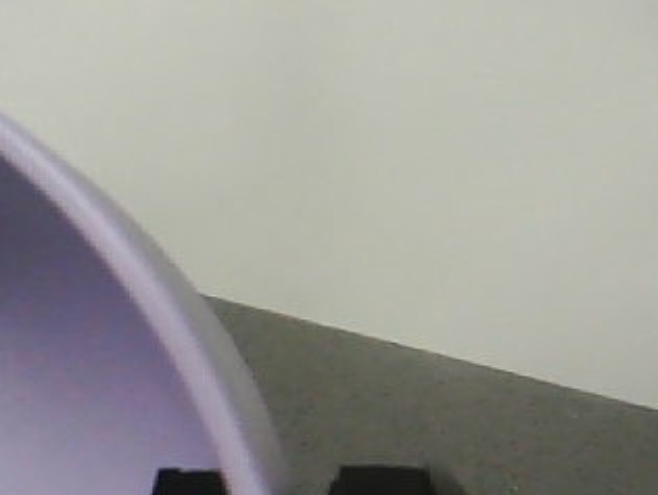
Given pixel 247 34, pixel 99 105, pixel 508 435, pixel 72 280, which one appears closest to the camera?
pixel 72 280

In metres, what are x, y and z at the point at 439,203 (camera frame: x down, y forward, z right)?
(-0.028, 0.663, 0.071)

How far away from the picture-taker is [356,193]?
679mm

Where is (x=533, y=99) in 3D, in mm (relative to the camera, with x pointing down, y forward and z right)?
(-88, 624, 122)

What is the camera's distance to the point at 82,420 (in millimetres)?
146

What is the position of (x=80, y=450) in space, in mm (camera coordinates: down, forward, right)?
(29, 148, -36)

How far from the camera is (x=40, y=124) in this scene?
0.736 metres

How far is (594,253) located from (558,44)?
5.10 inches

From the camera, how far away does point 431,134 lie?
65.0 cm

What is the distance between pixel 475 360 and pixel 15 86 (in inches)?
14.66

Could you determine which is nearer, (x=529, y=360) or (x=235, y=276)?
(x=529, y=360)

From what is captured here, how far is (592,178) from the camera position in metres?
0.629

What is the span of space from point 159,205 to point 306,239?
110mm

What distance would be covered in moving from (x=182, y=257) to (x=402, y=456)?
239 millimetres

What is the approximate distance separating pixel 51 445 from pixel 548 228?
1.737 ft

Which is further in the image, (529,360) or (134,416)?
(529,360)

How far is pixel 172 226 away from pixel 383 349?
0.173 metres

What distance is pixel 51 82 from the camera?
72.1 cm

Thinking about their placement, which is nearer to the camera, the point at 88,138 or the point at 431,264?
the point at 431,264

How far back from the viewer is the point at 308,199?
691mm

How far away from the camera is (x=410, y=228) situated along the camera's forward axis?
2.216 feet

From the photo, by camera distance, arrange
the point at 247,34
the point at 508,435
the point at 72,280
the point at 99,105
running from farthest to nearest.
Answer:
the point at 99,105, the point at 247,34, the point at 508,435, the point at 72,280

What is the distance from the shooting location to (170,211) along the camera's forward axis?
0.727 meters
